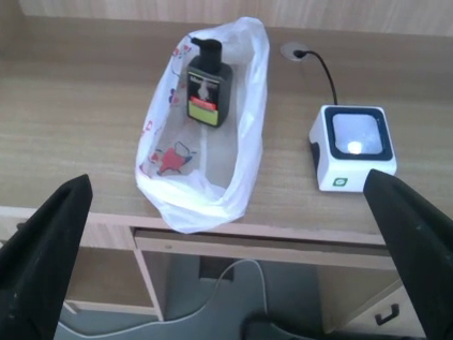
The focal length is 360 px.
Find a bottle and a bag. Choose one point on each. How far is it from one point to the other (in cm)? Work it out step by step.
Bottle: pixel (209, 73), depth ≈ 49.8 cm
Bag: pixel (197, 159), depth ≈ 53.4 cm
Difference in the image plane ≈ 11.7 cm
Depth difference = 53.4 - 49.8 = 3.6 cm
Distance = sqrt(difference in the image plane^2 + depth difference^2) = sqrt(11.7^2 + 3.6^2) = 12.2 cm
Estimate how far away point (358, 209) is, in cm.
49.2
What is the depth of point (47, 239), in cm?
9.7
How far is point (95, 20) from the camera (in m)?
0.745
